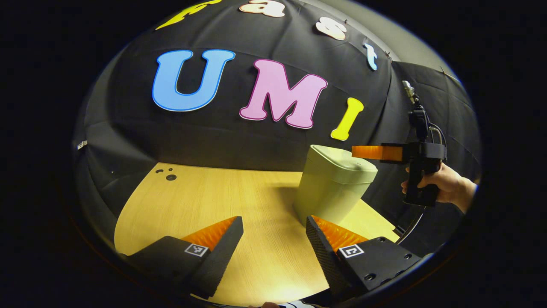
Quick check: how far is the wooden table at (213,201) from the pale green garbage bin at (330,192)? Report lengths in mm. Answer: 406 millimeters.
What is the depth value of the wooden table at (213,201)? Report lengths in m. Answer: 0.454 meters.
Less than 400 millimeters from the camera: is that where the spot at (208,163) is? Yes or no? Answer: No.
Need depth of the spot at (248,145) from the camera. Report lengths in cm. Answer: 62.3 centimeters.
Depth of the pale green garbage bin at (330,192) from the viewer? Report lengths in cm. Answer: 34.8 centimeters.
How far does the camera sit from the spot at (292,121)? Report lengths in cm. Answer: 60.8 centimeters.
